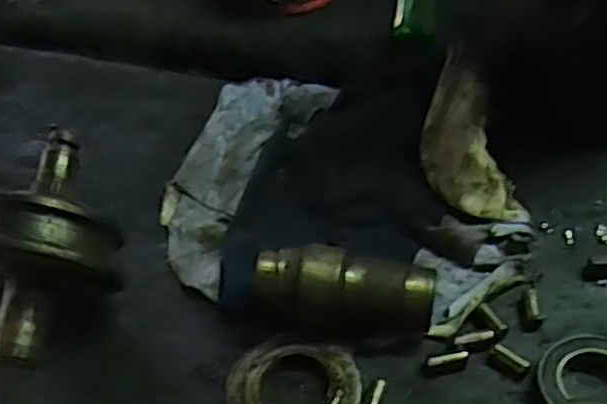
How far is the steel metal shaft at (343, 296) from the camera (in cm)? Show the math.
Edges: (254, 274), (433, 309)
Physical size ≈ 7.0 cm
Size in the image = √((433 − 254)² + (309 − 274)²) = 182 px
Focal length ≈ 760 px
Distance = focal length × physical size ÷ size in the image = 760 × 7.0 ÷ 182 = 29.2 cm
